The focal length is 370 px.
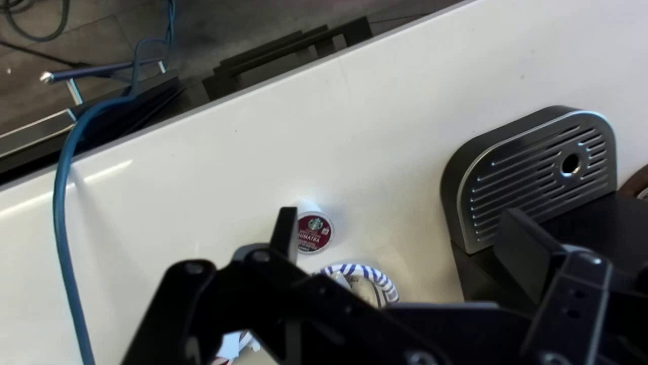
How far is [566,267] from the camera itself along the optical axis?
109 millimetres

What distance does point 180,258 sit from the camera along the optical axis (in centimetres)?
39.0

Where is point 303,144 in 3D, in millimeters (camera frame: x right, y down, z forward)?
(-24, -40, 377)

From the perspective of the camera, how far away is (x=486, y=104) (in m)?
0.409

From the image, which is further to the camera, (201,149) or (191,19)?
(191,19)

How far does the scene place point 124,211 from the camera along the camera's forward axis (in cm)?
36.3

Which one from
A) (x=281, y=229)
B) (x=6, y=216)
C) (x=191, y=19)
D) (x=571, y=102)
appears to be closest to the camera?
(x=281, y=229)

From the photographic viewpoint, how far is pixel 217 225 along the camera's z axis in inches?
15.22

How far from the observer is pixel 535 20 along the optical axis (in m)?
0.392

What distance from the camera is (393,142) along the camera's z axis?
39.8cm

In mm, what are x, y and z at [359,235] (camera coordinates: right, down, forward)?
(37, 59, 428)

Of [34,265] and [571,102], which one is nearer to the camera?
[34,265]

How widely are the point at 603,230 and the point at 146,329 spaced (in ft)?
1.499

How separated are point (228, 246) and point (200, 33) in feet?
3.403

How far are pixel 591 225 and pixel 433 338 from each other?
0.416 metres

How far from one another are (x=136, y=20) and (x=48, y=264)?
3.484 ft

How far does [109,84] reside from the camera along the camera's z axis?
1.234 meters

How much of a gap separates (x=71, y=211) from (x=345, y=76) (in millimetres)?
292

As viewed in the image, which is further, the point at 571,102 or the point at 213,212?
the point at 571,102

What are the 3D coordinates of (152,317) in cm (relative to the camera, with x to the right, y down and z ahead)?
(-4.2, 3.2, 8.9)

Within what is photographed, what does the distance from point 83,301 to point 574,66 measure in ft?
1.934

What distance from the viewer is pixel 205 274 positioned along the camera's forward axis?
10.5cm

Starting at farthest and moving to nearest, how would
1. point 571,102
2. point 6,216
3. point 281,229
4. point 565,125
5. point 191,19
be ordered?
point 191,19 > point 571,102 > point 565,125 > point 6,216 > point 281,229
